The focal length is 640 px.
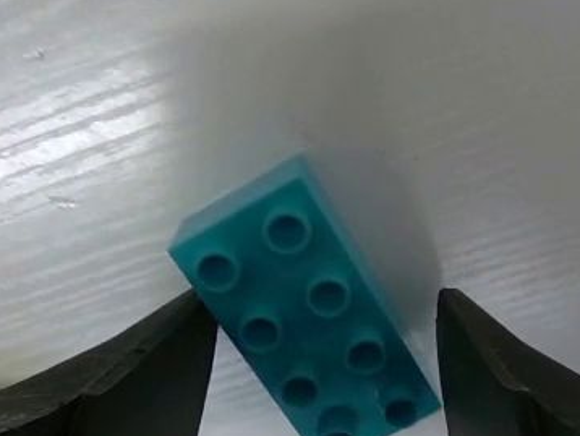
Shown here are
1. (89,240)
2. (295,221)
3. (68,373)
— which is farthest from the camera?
(89,240)

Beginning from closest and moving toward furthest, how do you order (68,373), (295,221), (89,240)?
(68,373), (295,221), (89,240)

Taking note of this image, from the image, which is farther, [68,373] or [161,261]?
[161,261]

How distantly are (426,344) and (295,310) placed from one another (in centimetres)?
4.5

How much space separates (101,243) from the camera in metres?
0.149

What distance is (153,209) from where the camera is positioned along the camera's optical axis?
147mm

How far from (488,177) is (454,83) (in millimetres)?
23

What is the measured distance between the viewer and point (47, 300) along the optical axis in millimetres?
154

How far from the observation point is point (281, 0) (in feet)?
0.431

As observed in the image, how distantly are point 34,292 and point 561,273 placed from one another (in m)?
0.126

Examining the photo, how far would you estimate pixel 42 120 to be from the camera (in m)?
0.140

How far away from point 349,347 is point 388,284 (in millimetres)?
27

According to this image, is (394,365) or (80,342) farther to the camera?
(80,342)

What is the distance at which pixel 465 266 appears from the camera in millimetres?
150

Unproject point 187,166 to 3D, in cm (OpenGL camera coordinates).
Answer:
(-2.2, 1.1, -14.3)

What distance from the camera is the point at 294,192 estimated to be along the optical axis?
12.4cm

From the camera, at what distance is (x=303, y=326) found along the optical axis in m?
0.131

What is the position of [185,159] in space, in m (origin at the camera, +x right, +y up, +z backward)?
(-0.023, 0.013, -0.143)

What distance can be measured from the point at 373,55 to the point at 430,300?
6.0 cm

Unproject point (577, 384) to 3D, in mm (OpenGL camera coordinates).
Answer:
(40, -23, -86)

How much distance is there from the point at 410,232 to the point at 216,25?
6.3cm

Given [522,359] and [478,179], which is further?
[478,179]

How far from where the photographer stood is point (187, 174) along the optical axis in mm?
144
